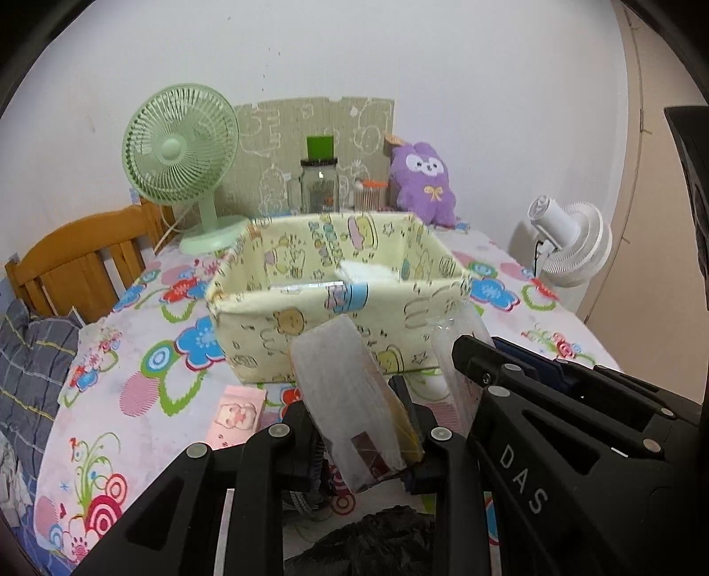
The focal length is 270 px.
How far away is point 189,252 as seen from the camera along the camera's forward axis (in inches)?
17.82

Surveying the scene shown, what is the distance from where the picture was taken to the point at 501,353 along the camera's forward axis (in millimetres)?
105

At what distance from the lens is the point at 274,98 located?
1.478 ft

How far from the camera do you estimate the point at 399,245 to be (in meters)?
0.318

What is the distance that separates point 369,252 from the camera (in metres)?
0.318

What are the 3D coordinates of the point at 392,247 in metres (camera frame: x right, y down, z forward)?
(0.042, -0.074, 0.319)

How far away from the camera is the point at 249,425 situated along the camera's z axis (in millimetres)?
186

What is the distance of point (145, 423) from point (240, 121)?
0.606m

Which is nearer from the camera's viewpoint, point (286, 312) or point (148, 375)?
point (286, 312)

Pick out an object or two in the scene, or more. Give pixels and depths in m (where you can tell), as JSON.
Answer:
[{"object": "tissue pack", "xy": [350, 399], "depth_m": 0.077}, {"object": "wooden chair", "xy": [75, 266]}, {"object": "pale yellow fabric box", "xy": [328, 306], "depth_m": 0.177}, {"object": "green fan", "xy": [182, 151], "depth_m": 0.301}, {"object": "pink pack", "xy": [237, 417], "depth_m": 0.190}, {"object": "purple plush", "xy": [423, 177], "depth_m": 0.518}]

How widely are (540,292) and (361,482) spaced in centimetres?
41.1

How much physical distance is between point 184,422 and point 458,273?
0.263 metres

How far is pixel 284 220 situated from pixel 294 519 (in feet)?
0.926

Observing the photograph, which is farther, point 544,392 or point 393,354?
point 393,354

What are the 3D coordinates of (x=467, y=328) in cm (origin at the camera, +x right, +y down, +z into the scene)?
(6.1, 1.0, 14.2)

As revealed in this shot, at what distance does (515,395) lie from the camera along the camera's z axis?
69mm

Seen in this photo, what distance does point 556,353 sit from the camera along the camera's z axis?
253mm

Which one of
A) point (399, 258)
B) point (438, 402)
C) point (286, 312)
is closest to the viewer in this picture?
point (286, 312)
